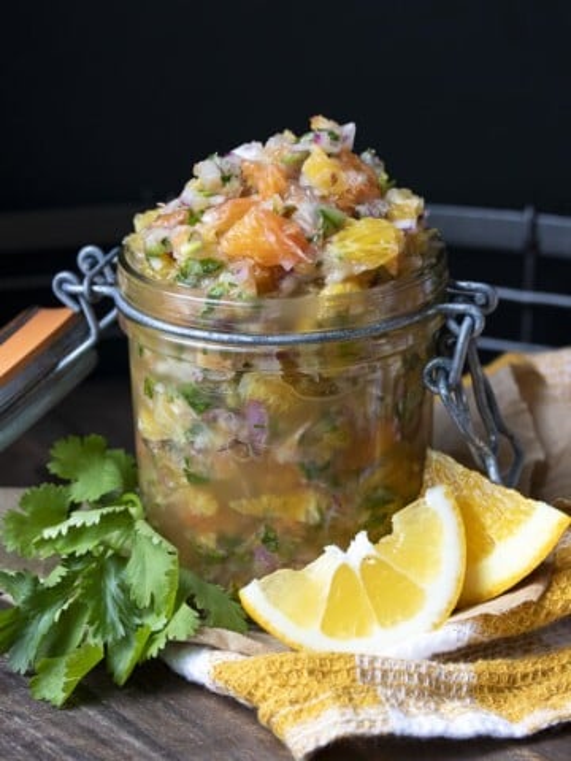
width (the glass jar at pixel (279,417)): 10.3cm
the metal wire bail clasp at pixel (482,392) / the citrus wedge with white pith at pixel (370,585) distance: 9.5cm
